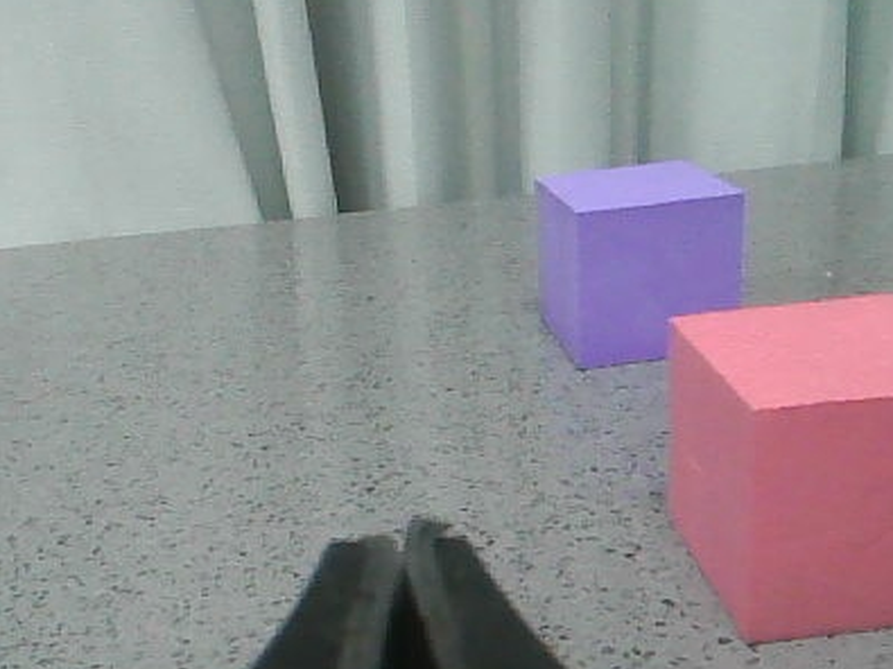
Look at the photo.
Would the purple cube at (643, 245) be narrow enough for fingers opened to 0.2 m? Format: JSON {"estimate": true}
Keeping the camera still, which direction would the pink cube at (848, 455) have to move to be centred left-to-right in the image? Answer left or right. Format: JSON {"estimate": "left"}
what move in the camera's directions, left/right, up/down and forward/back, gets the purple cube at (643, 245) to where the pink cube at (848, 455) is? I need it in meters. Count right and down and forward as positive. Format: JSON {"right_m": 0.009, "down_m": 0.060, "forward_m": -0.155}
